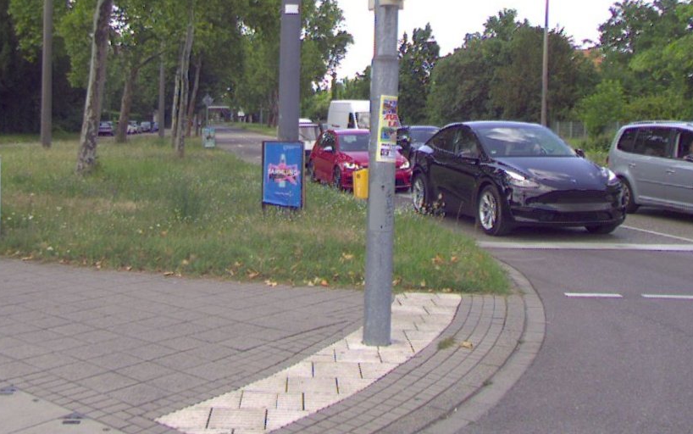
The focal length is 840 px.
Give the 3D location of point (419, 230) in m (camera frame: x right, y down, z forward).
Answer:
(0.87, 0.15, 10.55)

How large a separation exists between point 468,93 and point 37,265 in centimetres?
6716

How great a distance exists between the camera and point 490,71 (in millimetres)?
72842

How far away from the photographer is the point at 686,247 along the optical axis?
11305mm

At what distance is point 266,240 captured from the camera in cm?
946

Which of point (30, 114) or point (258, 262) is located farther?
point (30, 114)

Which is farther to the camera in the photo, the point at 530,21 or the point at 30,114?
the point at 530,21

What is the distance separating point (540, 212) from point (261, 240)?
4.28m

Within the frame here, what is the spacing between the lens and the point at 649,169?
596 inches

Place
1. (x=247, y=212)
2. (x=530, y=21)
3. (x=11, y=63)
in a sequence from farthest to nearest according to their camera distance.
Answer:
(x=530, y=21)
(x=11, y=63)
(x=247, y=212)

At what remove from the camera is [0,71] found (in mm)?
47362

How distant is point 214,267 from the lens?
336 inches

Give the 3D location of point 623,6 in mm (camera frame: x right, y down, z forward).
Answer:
(24036, -17763, 75291)

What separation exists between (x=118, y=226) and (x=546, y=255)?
16.5ft

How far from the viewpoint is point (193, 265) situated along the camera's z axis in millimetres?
8546

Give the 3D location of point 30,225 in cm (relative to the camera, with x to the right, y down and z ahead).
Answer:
(-430, 13, 1113)

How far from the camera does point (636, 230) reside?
13011 millimetres

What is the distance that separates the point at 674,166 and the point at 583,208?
3.43 metres

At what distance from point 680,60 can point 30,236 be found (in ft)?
106

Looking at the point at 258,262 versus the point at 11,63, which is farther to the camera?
the point at 11,63

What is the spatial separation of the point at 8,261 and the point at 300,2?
5.40m

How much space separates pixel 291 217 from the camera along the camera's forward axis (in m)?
11.3

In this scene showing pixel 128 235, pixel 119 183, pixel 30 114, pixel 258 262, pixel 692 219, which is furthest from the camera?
pixel 30 114
